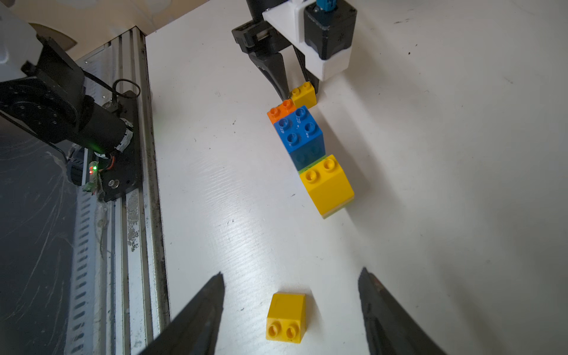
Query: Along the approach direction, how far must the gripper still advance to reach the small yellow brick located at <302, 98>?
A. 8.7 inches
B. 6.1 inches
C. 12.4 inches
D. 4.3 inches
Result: A
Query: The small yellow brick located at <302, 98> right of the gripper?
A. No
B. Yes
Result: B
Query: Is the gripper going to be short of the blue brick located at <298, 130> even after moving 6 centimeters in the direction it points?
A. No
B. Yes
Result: B
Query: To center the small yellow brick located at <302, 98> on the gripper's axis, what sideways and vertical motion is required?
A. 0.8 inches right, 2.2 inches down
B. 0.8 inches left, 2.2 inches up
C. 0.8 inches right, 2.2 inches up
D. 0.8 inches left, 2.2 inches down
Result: C
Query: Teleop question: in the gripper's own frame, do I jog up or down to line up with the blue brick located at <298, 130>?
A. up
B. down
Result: A
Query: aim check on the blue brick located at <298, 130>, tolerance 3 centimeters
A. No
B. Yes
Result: A
